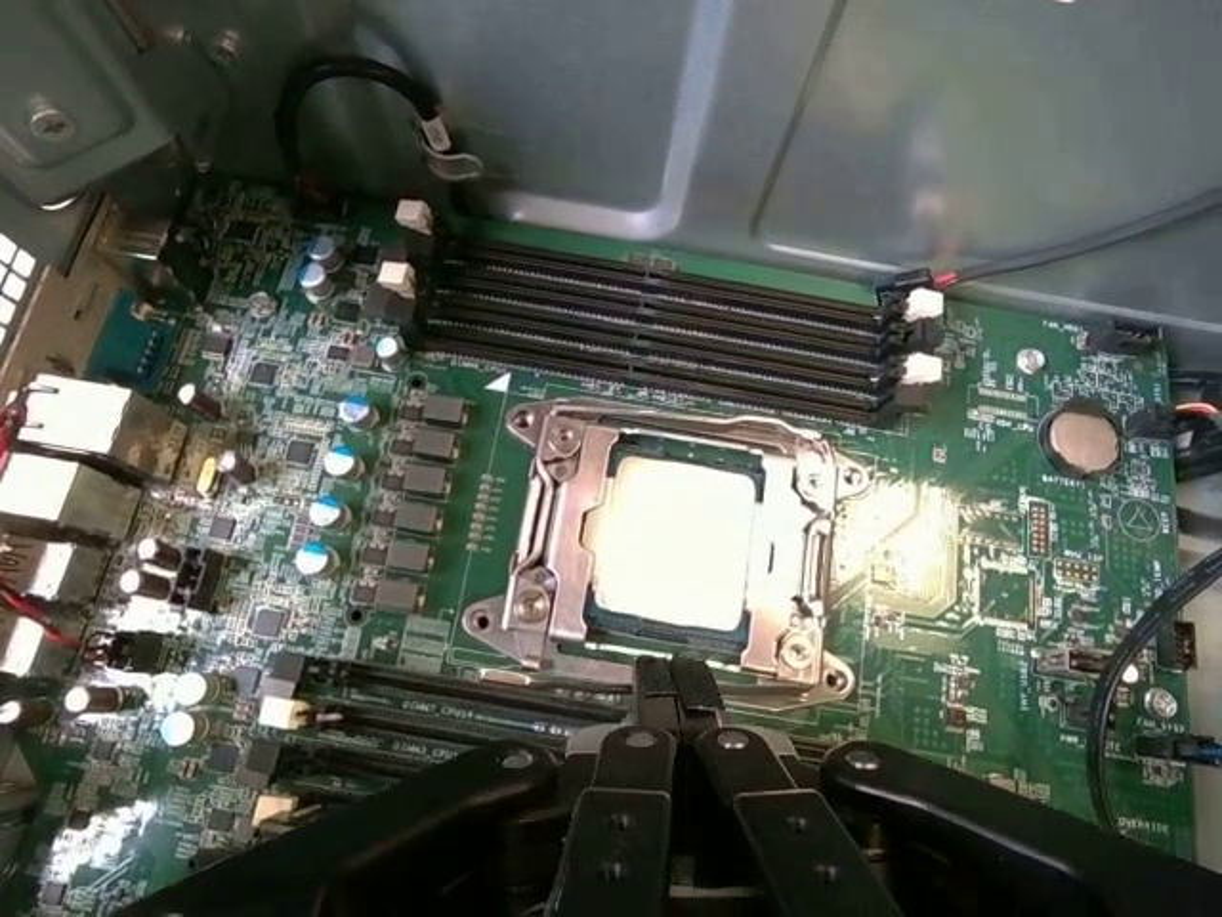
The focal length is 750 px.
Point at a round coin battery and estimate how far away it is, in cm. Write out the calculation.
Pixel: (1083, 440)
Endpoints: (1055, 407), (1106, 471)
Apparent size = sqrt((1106 - 1055)**2 + (471 - 407)**2) = 82 px
Actual size ~ 2.3 cm
Distance from the camera = focal length * actual size / apparent size = 750 * 2.3 / 82 = 21.0 cm
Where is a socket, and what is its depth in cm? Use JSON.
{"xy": [541, 554], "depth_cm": 19.6}
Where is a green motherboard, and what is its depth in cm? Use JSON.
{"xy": [995, 554], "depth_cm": 20.7}
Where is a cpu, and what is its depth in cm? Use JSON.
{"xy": [671, 545], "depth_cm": 19.6}
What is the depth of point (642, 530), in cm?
19.7
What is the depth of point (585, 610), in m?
0.191
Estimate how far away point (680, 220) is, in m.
0.220
